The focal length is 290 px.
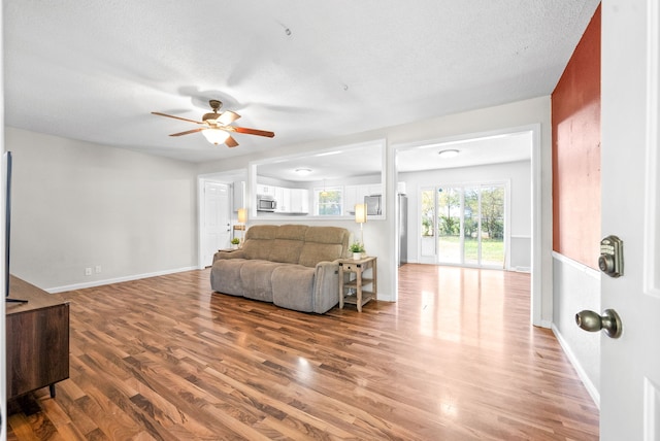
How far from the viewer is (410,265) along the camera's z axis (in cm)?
703

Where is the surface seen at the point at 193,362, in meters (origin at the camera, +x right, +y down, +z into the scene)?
(-1.09, 1.13, 2.28)

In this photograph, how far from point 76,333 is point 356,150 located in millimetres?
4565

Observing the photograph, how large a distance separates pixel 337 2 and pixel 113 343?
329 centimetres

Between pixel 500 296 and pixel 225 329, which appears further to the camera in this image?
pixel 500 296

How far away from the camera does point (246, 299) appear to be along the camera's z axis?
4031 mm

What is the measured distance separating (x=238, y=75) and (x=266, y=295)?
2.60 meters

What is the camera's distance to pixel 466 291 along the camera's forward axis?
14.7ft

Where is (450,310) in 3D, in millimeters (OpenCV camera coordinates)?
(1483, 1114, 3527)

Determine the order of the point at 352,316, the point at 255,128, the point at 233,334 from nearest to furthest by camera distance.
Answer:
the point at 233,334 → the point at 352,316 → the point at 255,128

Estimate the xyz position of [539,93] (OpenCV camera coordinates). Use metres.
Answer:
(2.15, -1.30, 2.92)

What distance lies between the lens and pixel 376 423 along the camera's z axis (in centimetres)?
160

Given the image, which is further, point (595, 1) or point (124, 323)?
point (124, 323)

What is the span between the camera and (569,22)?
1906mm

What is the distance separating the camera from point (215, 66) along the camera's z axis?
2.42 m

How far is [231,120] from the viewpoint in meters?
2.88

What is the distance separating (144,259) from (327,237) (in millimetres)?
3754

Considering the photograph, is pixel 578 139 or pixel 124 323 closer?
pixel 578 139

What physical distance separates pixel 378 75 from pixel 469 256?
17.9ft

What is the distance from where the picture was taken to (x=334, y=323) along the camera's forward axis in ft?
10.3

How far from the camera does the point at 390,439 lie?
4.90ft

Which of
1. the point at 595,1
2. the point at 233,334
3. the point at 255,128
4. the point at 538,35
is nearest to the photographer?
the point at 595,1

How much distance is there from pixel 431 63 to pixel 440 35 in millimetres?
352
